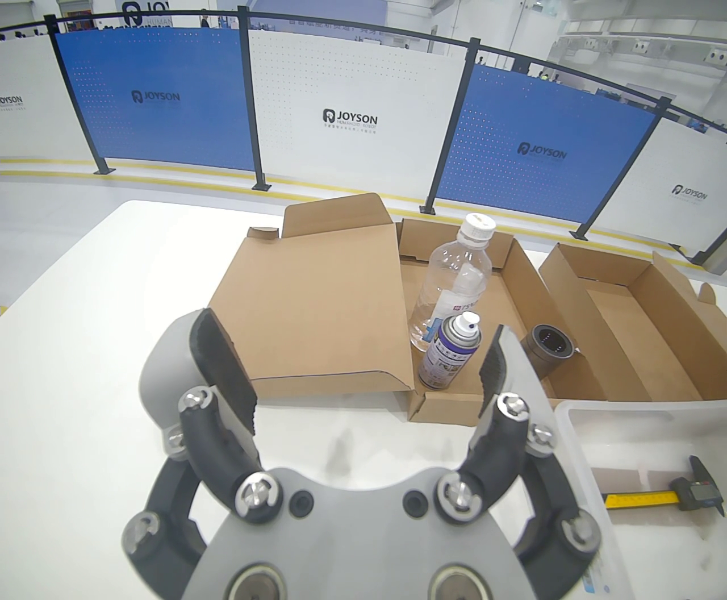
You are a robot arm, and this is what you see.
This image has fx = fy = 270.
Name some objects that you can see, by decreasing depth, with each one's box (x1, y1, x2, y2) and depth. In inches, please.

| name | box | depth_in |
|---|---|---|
| open cardboard box | [398, 219, 603, 426] | 17.9 |
| open cardboard box | [210, 194, 414, 397] | 13.9 |
| dark gray cylinder | [521, 324, 574, 380] | 12.7 |
| clear plastic bottle | [409, 213, 496, 351] | 10.7 |
| spray can | [418, 311, 482, 389] | 10.4 |

